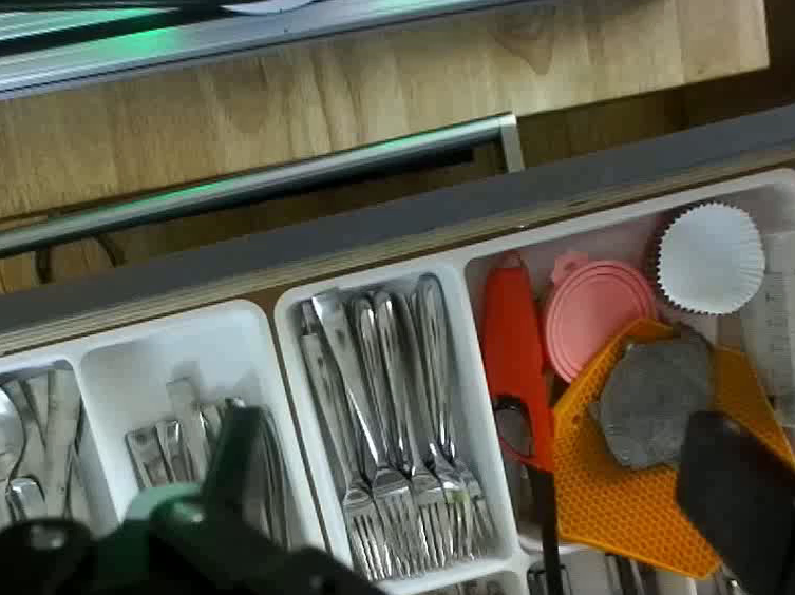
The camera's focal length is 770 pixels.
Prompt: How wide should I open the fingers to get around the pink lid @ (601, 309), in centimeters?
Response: Best guess: 8.2 centimeters.

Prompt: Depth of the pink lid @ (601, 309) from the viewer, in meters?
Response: Looks like 0.540 meters.

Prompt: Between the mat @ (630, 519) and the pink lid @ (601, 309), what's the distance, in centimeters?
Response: They're about 14.8 centimeters apart.

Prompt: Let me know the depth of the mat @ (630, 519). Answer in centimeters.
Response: Estimated at 54.1 centimeters.

